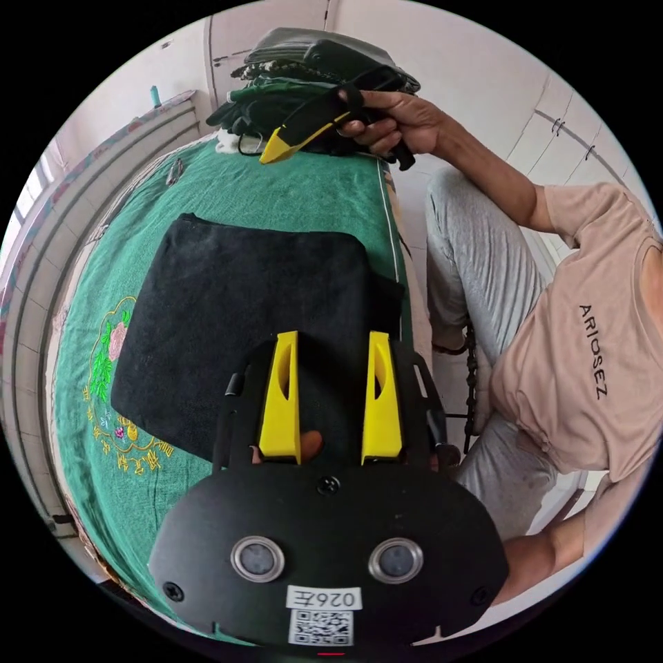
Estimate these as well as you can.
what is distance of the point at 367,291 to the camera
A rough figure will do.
193 millimetres
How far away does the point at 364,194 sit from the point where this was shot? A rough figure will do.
295 millimetres
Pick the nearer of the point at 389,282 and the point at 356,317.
the point at 356,317
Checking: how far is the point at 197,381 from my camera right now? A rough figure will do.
181 millimetres
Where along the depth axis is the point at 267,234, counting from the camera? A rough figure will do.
215 millimetres
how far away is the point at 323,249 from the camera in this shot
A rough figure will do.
209 millimetres
